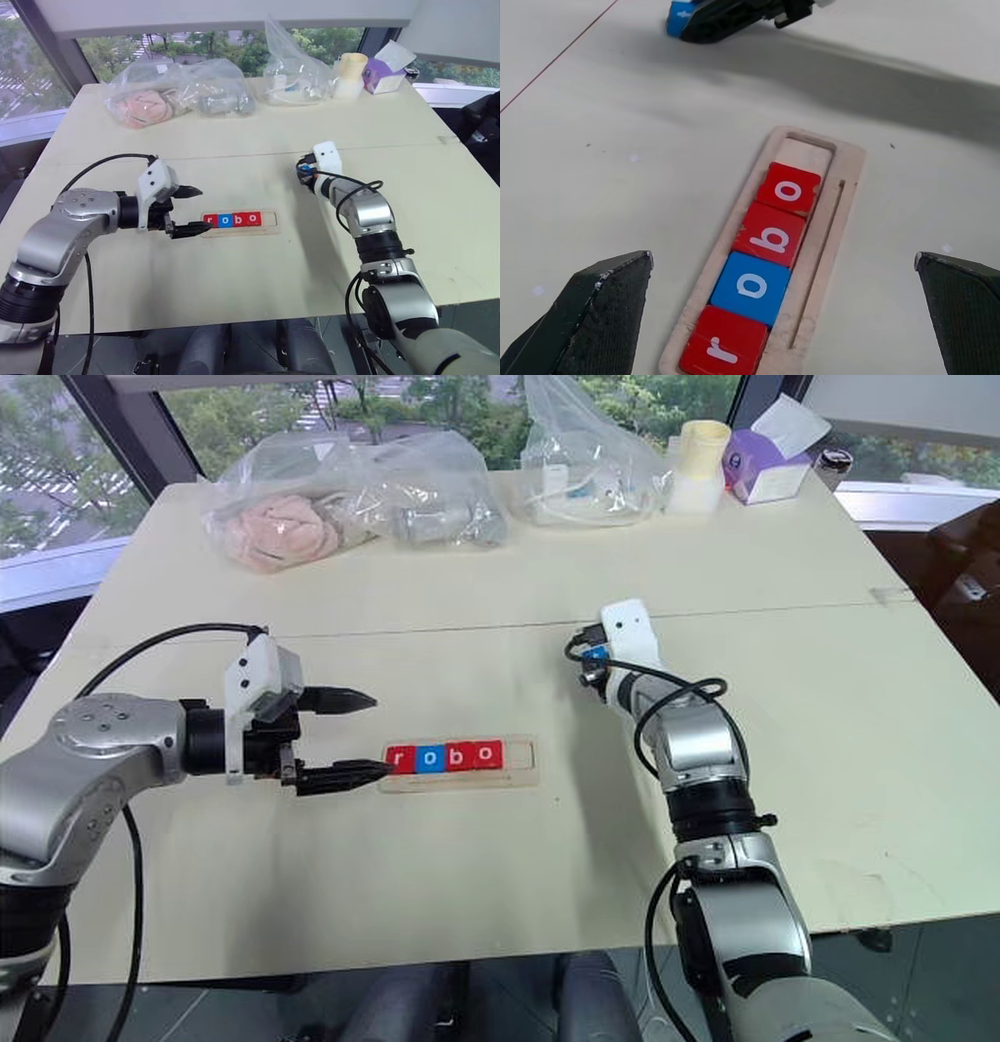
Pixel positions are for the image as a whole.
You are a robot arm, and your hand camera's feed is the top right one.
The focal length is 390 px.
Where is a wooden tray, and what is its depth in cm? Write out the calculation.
Location: (832, 231)
Opposite edges: (710, 252), (826, 290)
Apparent size = √((826 - 710)² + (290 - 252)²) = 122 px
Real size ≈ 6.1 cm
Distance from the camera = focal length · real size / apparent size = 390 · 6.1 / 122 = 19.5 cm
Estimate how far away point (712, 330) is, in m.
0.172
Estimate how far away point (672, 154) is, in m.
0.234
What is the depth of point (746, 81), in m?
0.271
